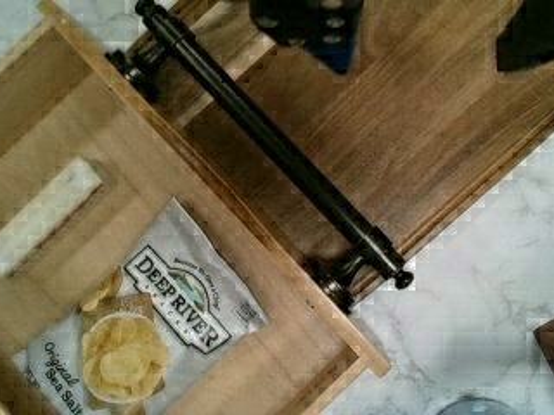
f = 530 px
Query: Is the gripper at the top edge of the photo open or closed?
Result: Open
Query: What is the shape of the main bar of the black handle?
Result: A long, straight cylinder
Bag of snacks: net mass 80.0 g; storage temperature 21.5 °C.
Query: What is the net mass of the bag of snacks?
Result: 80.0 g
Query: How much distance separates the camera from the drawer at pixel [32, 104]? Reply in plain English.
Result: 47.2 cm.
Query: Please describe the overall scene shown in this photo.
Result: A light wooden drawer with a black handle is pulled out from a darker wooden unit resting on a white marbled surface. Inside the drawer are a bag of Deep River sea salt chips and a pale, elongated block-like item. Dark gripper parts are visible along the top edge.
